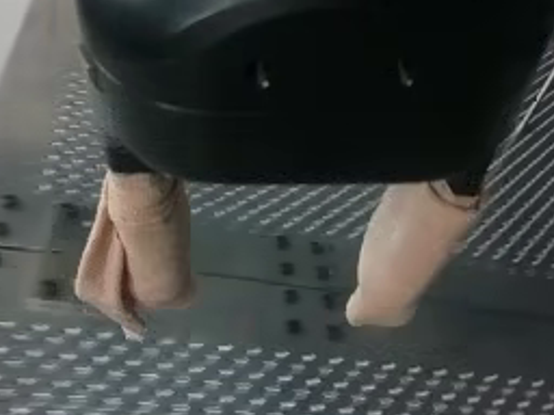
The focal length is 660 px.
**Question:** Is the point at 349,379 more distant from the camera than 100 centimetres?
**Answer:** No

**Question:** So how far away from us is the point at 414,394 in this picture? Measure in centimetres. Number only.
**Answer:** 45.1

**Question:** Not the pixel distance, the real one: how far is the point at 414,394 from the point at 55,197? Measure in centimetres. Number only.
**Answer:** 30.2

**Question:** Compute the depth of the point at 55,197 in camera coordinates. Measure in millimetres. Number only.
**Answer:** 499

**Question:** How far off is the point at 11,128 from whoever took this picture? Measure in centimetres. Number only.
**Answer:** 55.0

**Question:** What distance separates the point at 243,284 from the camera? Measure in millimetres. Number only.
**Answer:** 486

